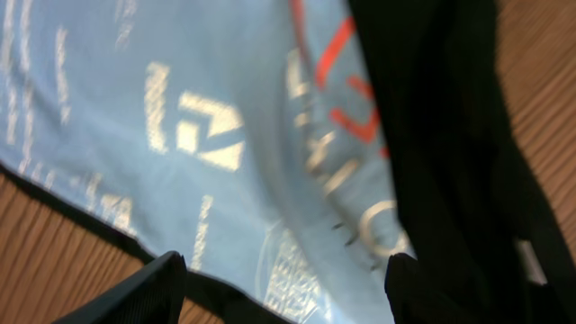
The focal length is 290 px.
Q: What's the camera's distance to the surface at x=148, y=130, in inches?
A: 7.2 inches
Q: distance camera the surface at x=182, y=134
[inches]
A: 7.0 inches
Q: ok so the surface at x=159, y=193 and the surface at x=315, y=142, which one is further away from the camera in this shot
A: The surface at x=159, y=193
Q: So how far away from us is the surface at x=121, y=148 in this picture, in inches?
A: 7.5 inches
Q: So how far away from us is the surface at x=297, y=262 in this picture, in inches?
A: 8.0 inches
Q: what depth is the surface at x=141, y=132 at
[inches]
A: 7.2 inches
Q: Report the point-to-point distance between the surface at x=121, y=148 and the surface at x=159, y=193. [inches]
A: 1.5 inches
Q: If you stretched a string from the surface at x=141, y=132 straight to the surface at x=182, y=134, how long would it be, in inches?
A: 1.1 inches
